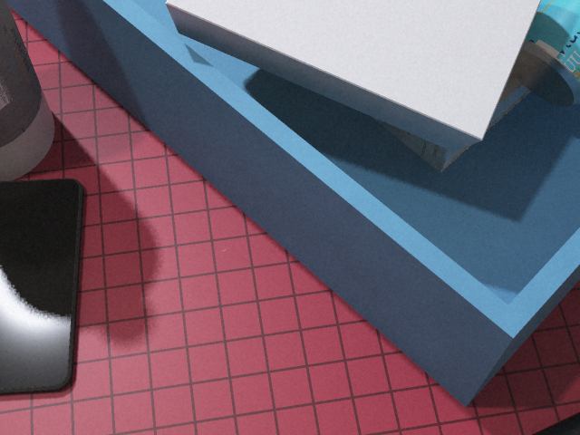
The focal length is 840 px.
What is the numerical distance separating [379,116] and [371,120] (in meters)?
0.082

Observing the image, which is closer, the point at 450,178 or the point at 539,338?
the point at 539,338

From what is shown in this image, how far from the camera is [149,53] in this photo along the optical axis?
52.2 centimetres

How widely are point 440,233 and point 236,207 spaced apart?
14.4cm

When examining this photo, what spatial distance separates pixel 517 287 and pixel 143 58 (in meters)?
0.288

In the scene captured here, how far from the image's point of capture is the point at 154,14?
67.1cm

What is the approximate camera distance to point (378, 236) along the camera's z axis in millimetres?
453

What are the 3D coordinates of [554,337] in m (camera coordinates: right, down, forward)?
(0.172, 0.078, 0.545)

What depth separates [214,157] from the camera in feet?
1.833

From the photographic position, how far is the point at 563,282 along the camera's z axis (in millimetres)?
432

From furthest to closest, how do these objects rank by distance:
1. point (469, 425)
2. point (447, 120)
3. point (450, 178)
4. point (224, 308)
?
point (450, 178) > point (224, 308) > point (469, 425) > point (447, 120)

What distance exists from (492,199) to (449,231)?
41 millimetres

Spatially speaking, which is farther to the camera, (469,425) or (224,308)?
(224,308)

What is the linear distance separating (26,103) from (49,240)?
93 millimetres

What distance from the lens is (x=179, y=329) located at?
21.43 inches

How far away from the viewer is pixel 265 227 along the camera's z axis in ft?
1.890

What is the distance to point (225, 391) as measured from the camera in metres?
0.525

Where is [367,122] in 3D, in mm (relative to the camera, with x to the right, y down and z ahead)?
(58, -70, 622)

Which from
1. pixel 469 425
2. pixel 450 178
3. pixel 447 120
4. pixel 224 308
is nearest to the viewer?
pixel 447 120

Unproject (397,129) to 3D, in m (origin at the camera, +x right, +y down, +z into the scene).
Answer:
(0.078, -0.064, 0.608)

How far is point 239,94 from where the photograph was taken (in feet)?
1.600

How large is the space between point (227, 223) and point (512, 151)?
21.5cm
